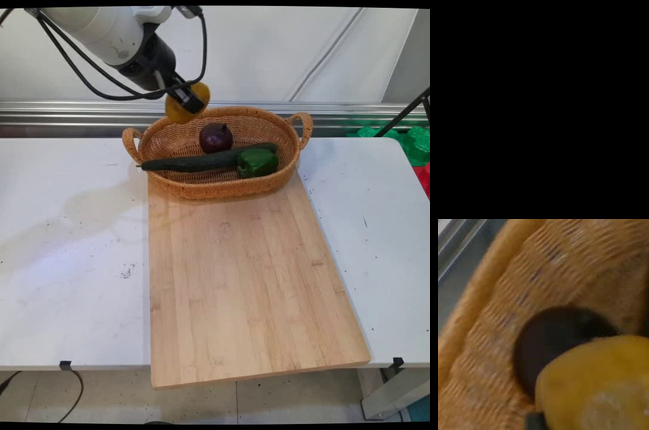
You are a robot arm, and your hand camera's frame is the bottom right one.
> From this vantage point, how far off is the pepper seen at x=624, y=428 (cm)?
The depth is 16.1 cm.
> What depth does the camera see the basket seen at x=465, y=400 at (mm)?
Somewhere near 422 mm.
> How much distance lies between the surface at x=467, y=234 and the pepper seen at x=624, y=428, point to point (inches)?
18.4 in
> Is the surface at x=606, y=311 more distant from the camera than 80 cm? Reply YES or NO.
NO
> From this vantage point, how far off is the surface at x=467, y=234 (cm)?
It's 59.9 cm away.
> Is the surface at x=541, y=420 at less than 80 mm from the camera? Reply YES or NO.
NO
